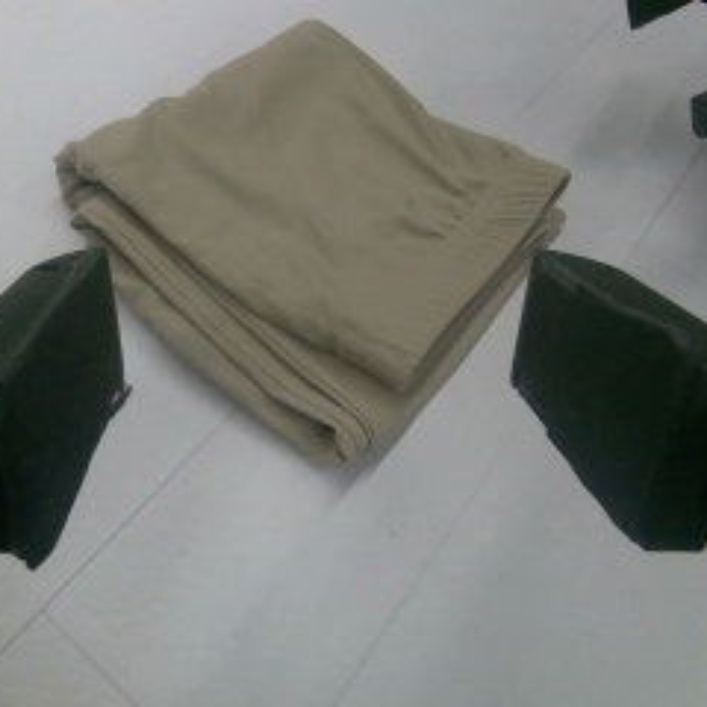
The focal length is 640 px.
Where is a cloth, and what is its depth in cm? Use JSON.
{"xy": [319, 225], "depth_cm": 28.1}
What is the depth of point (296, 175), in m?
0.296
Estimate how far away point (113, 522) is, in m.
0.226
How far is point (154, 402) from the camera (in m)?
0.251
